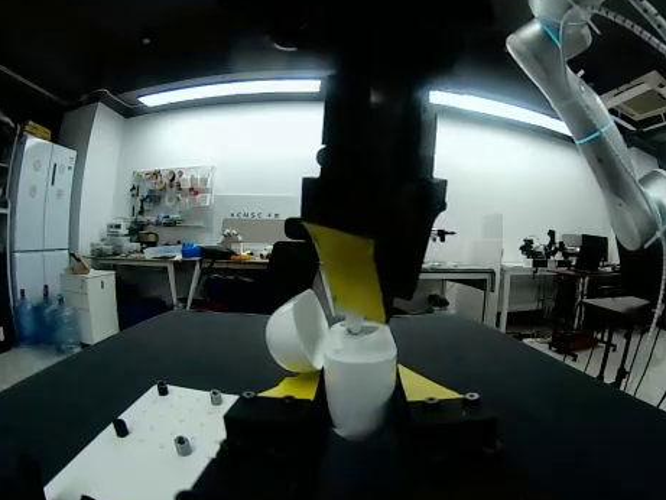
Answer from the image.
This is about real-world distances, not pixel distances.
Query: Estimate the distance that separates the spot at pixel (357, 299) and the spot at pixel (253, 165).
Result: About 3.26 metres
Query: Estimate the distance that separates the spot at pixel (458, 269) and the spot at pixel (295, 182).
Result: About 1.83 metres
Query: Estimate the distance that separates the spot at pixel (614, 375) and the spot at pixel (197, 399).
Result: About 2.64 metres
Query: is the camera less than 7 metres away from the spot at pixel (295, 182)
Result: Yes
